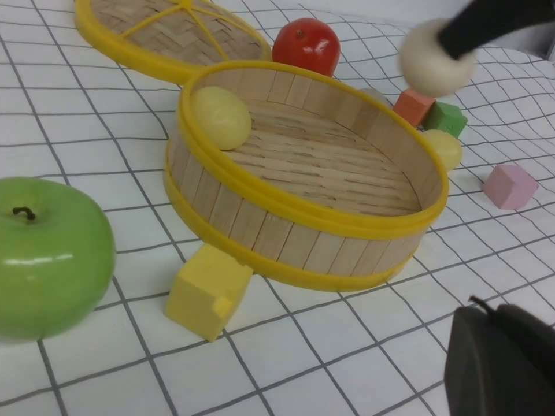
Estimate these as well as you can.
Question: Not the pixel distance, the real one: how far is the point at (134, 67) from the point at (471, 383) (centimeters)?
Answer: 47.9 cm

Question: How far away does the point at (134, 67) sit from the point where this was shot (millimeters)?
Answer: 511 mm

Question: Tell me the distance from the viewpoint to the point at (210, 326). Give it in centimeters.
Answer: 29.2 cm

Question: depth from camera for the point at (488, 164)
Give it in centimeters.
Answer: 61.9 cm

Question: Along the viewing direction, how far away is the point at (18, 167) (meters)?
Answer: 0.358 m

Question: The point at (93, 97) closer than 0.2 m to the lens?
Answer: No

